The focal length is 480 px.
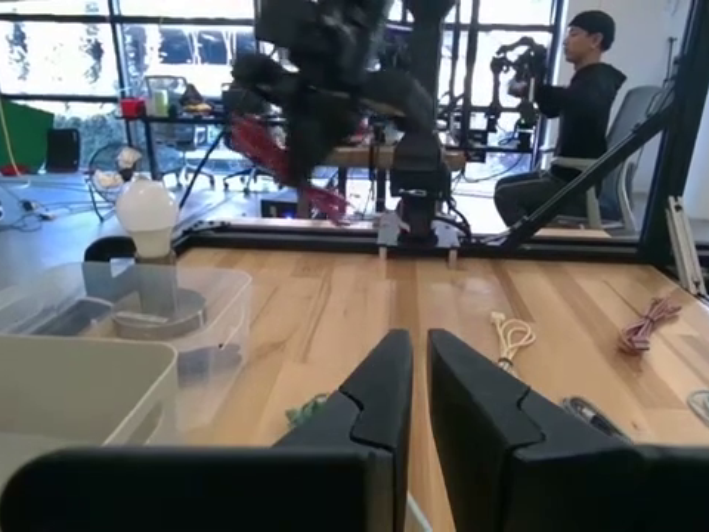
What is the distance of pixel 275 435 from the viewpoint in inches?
14.15

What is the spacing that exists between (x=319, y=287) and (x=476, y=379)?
55.2 cm

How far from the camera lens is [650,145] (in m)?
0.778

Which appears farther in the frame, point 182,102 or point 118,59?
point 118,59

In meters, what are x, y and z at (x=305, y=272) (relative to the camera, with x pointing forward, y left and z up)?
(0.678, 0.068, -0.010)

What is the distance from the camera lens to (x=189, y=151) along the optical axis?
3.955m

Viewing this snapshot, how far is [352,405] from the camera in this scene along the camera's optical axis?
0.226 ft

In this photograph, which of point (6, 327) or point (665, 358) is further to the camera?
point (665, 358)

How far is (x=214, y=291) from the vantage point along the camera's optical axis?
19.83 inches

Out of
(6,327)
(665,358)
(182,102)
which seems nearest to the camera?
(6,327)

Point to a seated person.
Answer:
(584, 92)

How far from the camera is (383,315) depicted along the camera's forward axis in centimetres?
55.1

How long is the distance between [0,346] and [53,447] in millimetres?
77

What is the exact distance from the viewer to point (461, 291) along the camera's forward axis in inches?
24.31

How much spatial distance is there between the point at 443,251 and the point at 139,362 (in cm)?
50.5

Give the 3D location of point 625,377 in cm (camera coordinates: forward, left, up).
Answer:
(42.7, -25.1, -10.3)

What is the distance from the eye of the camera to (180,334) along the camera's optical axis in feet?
1.630

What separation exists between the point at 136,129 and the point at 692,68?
4.186m
